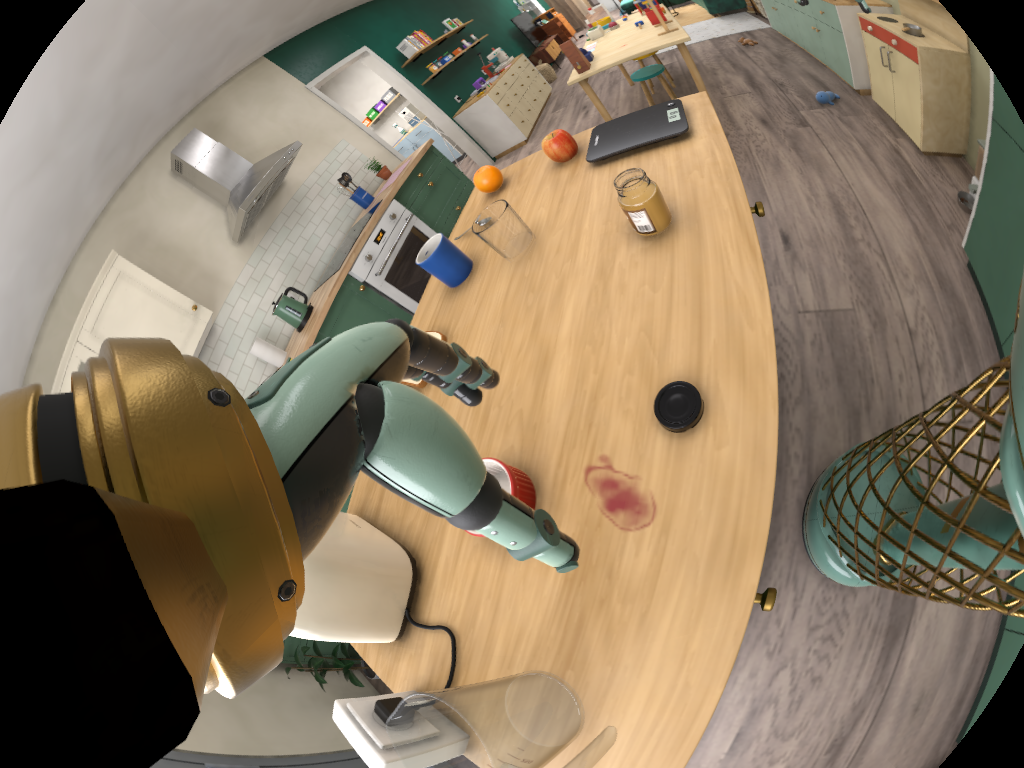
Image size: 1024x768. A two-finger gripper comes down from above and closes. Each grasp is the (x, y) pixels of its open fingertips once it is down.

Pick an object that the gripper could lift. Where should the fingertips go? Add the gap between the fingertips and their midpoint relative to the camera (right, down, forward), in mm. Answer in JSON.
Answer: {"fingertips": [[614, 209], [664, 185]], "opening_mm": 77, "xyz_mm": [167, -244, 386]}

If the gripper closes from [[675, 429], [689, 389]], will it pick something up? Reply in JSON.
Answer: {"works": false, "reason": "too_narrow"}

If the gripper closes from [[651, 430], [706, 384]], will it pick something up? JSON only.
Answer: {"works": true}

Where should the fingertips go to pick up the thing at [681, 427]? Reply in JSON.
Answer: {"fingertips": [[651, 427], [707, 388]]}

